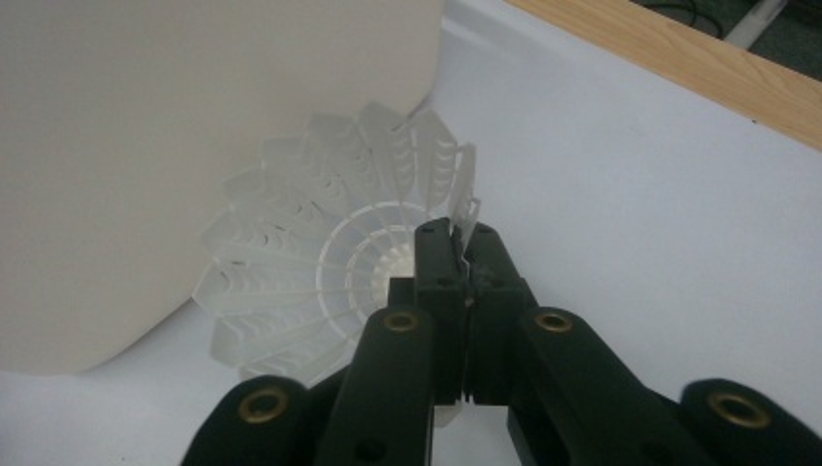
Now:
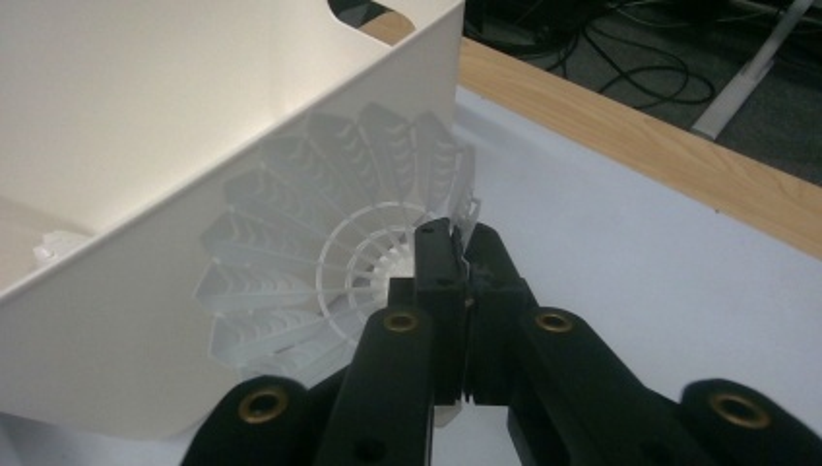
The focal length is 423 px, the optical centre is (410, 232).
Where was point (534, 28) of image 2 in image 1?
out of view
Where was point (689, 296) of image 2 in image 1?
[719, 214]
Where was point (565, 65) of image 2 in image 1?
out of view
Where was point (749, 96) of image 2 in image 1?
[758, 37]
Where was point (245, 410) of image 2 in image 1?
on the gripper
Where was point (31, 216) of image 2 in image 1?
out of view
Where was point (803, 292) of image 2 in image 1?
out of view
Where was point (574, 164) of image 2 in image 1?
[588, 66]
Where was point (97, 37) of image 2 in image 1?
out of view
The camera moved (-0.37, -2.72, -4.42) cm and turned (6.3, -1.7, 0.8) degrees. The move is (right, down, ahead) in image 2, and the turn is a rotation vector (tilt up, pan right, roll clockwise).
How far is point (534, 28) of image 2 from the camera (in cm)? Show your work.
Match in image 1: out of view, so can't triangulate
Depth ≈ 144.5 cm
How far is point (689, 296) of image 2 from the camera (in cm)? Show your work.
Match in image 1: (719, 214)
Lens distortion: small
Corrected for the turn = (719, 214) rotated by (-6.3, 1.7, -0.8) degrees = (739, 256)
Shift in x = 739 - 689 = 50 px
Pixels from centre = 739 - 410 = 329 px
Depth = (focal length · move right - pixels from centre · move ahead) / shift = (423 · (-0.37) - 329 · (-4.42)) / 50 = (-156.51 - (-1454.18)) / 50 = 1297.67 / 50 = 26.0 cm
